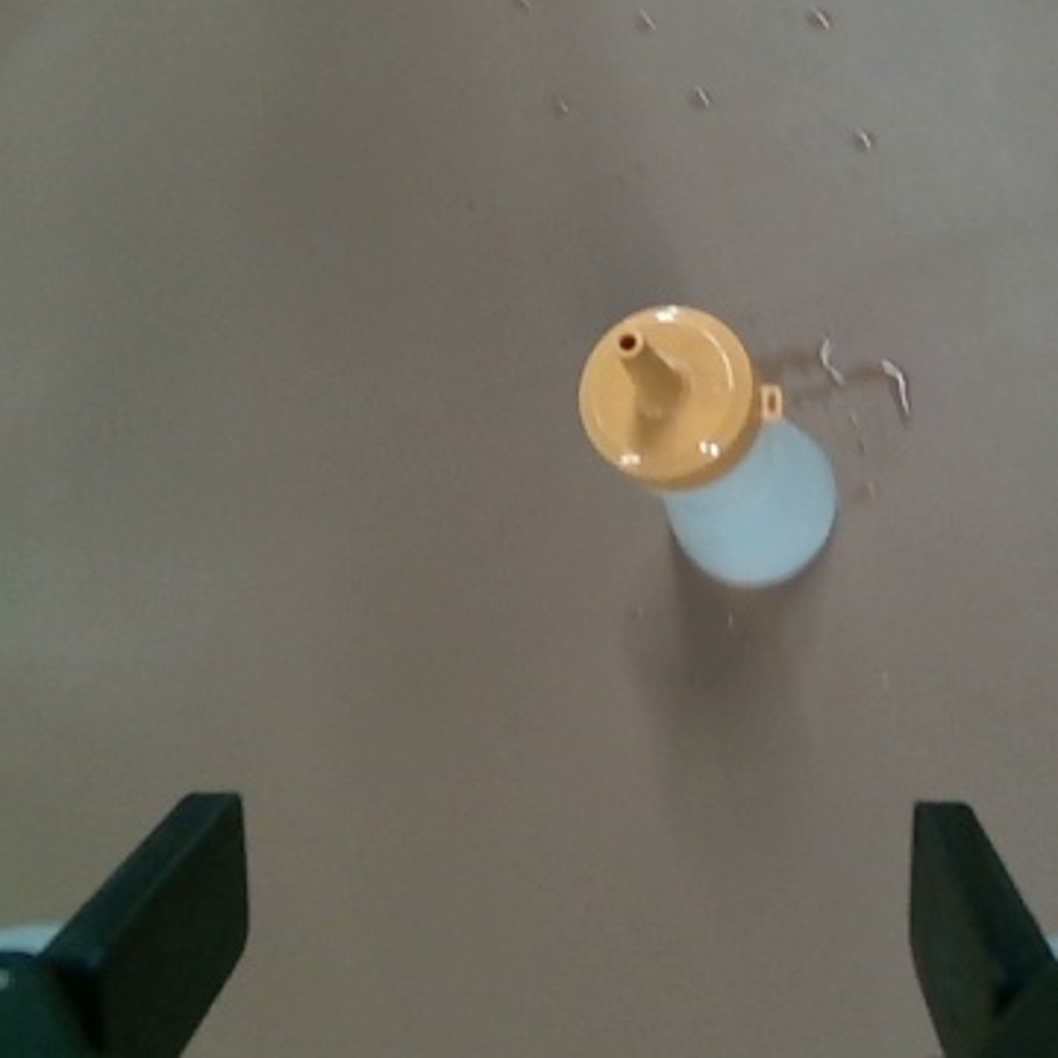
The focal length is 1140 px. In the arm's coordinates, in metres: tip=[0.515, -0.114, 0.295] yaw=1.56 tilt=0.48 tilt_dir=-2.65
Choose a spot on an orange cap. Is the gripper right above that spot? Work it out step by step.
Orange cap: pixel (671, 398)
Where the gripper would land: (820, 781)
Error right in the image ≈ -0.020 m
Error up in the image ≈ 0.109 m
Image right, in the arm's axes = (cos(yaw), sin(yaw)) = (cos(1.56), sin(1.56)) = (0.011, 1.000)
Image up, in the arm's axes = (-sin(yaw), cos(yaw)) = (-1.000, 0.011)
Move = error right × image right + error up × image up = -0.020 × (0.011, 1.000) + 0.109 × (-1.000, 0.011) = (-0.109, -0.019) m
Goal = tip + move = (0.515, -0.114) + (-0.109, -0.019) = (0.406, -0.133) m
Length of the move = √((-0.109)² + (-0.019)²) = 0.111 m
Lined up (within 0.02 m)? 0.111 ≥ 0.02, so no
